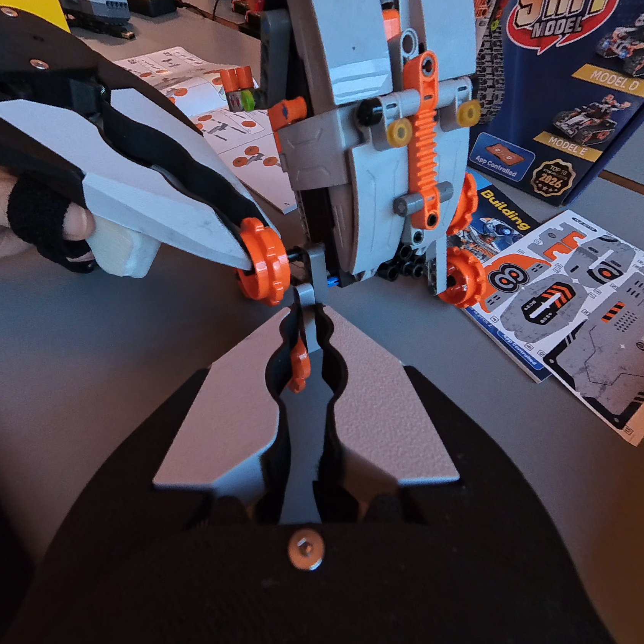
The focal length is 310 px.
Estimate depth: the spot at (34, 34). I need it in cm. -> 13.5 cm
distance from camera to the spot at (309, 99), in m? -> 0.121 m
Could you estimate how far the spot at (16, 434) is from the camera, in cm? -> 14.5 cm
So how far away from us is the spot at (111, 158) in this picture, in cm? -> 11.7 cm
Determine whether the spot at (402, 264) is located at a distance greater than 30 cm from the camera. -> no
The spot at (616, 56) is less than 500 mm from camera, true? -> yes
